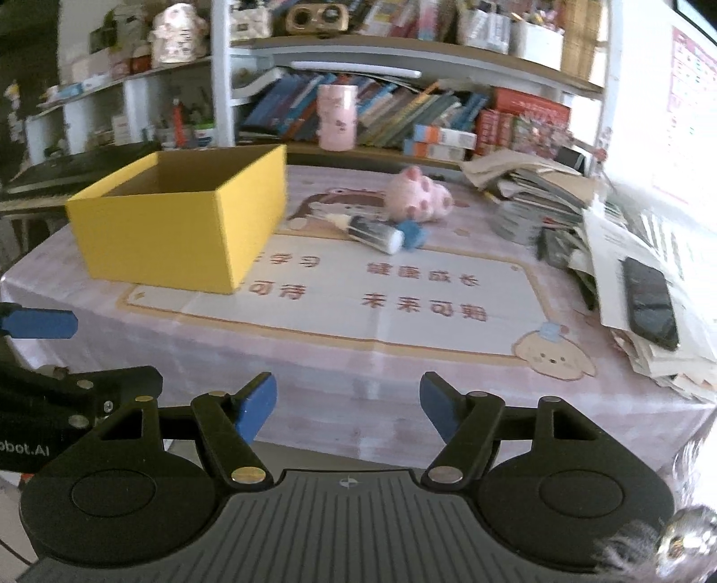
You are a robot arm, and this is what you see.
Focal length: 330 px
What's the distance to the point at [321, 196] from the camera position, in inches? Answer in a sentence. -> It's about 23.6 inches away.
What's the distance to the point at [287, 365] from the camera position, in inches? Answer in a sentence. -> It's about 11.3 inches away.
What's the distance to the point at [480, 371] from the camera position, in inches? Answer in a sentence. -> It's about 11.1 inches away.
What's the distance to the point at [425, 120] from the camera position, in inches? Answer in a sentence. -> It's about 28.8 inches away.
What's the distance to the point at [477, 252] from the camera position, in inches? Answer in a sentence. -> It's about 18.0 inches away.
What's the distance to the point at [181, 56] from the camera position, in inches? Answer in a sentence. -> It's about 24.8 inches away.
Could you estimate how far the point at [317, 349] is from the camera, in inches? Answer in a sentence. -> It's 11.7 inches away.
